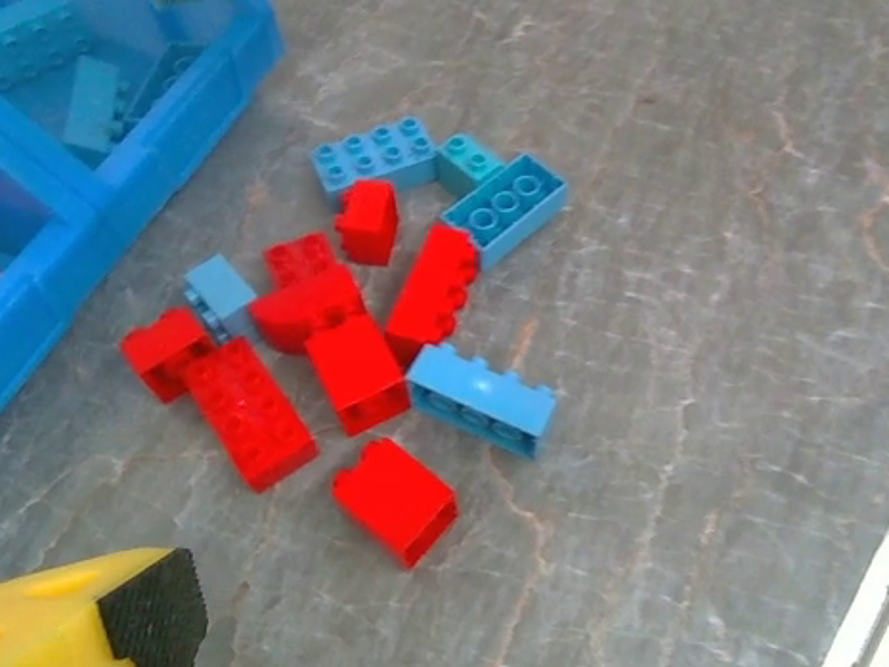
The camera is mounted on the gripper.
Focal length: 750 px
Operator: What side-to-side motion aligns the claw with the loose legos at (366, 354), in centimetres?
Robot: left 8.8
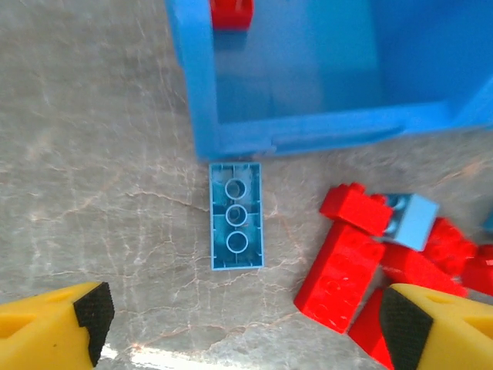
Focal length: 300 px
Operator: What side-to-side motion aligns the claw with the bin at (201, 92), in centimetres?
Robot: left 1.8
